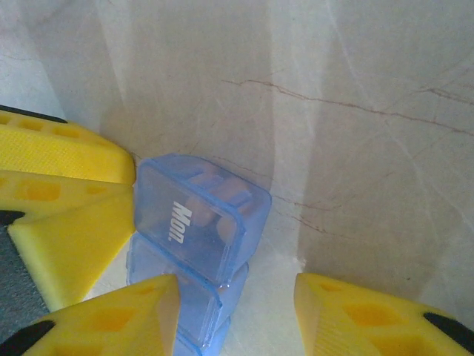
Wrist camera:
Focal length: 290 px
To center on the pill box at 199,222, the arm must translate left.
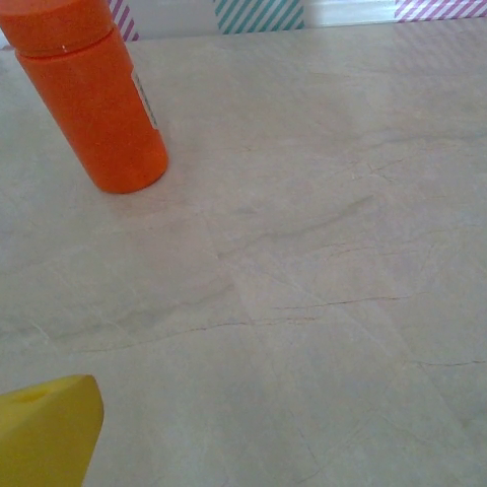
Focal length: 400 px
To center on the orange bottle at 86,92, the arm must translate left.
